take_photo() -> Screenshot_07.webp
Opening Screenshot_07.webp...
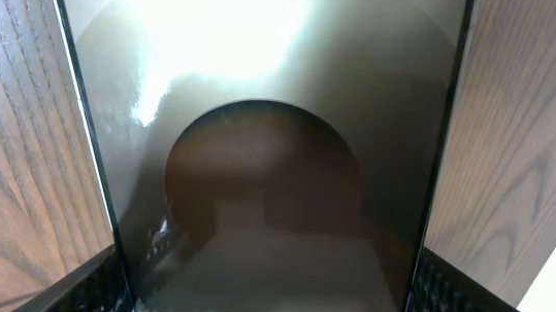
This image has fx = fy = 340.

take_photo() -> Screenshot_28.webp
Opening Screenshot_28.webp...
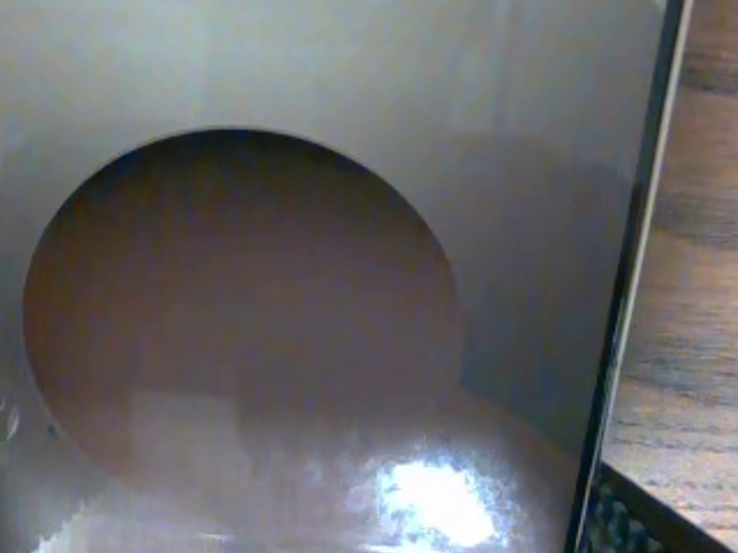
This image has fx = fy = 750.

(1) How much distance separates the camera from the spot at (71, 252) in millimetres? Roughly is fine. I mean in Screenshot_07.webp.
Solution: 245 millimeters
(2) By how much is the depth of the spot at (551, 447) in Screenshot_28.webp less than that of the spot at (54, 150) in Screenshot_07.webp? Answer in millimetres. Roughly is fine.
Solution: 114 millimeters
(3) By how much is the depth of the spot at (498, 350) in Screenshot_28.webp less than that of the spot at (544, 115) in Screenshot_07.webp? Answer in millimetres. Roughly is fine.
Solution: 203 millimeters
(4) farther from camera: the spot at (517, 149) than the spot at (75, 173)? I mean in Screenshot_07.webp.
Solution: yes
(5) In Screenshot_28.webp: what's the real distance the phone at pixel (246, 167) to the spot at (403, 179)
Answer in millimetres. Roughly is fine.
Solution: 15 millimeters
